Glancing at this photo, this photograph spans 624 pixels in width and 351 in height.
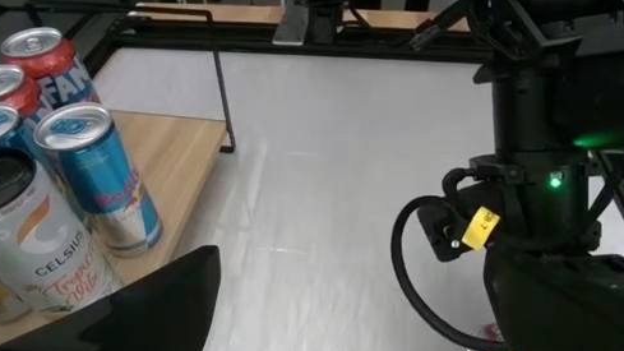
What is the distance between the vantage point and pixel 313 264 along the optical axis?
41.7 cm

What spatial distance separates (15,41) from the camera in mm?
397

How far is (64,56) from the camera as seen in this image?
1.319 ft

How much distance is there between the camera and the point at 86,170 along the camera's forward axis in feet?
0.94

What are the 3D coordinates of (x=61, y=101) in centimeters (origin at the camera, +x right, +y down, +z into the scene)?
(-25.1, -7.4, 41.4)

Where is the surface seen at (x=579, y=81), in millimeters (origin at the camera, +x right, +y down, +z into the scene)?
(143, -50, 221)

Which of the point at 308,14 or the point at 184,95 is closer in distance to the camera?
the point at 184,95

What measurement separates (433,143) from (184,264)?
0.49m

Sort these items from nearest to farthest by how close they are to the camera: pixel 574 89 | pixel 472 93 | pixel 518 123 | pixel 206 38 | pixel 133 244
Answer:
pixel 574 89 < pixel 518 123 < pixel 133 244 < pixel 472 93 < pixel 206 38

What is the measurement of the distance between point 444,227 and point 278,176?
0.27m

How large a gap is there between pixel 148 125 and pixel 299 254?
0.793 ft

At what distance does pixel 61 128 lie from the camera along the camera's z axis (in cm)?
28.9

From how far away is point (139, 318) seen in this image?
67mm

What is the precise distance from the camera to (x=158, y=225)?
0.38 m

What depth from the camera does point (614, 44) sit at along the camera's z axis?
203 millimetres

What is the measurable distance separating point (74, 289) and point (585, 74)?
0.33 metres

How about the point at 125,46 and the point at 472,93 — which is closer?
the point at 472,93

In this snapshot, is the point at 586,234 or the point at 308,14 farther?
the point at 308,14

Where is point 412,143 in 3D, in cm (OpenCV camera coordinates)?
(13.1, -4.1, 53.9)

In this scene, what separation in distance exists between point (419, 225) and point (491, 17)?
25.1 centimetres

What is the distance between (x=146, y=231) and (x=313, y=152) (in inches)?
9.42

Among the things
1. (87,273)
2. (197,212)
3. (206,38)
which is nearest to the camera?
(87,273)

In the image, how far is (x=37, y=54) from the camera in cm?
38.6
